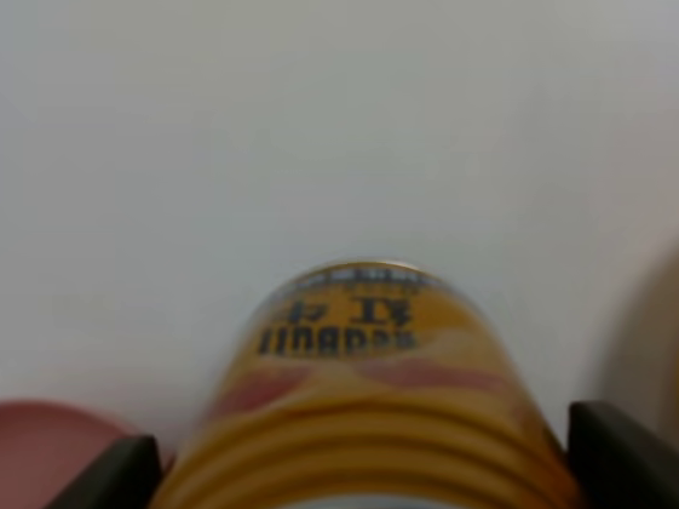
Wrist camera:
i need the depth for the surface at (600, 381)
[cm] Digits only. 18.7
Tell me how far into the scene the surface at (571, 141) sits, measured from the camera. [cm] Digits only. 18.5
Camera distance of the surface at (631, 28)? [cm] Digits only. 18.0
